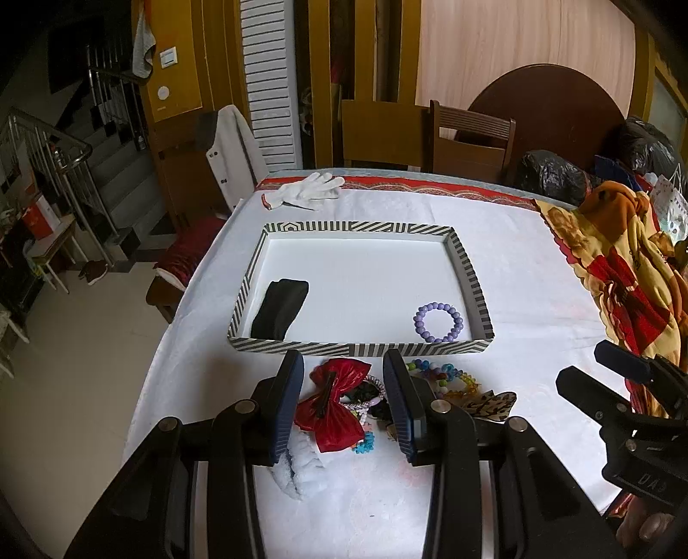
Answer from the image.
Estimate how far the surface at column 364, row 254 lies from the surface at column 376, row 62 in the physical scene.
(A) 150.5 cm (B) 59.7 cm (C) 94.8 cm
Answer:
C
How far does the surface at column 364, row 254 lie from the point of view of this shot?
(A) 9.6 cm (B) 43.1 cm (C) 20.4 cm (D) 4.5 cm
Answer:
B
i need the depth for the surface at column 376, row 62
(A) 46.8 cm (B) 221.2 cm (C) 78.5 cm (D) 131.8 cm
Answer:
C
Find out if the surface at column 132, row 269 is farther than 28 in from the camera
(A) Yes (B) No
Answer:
A
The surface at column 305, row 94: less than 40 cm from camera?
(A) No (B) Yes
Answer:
A
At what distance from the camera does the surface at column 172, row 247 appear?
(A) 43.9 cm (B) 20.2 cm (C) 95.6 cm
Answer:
C
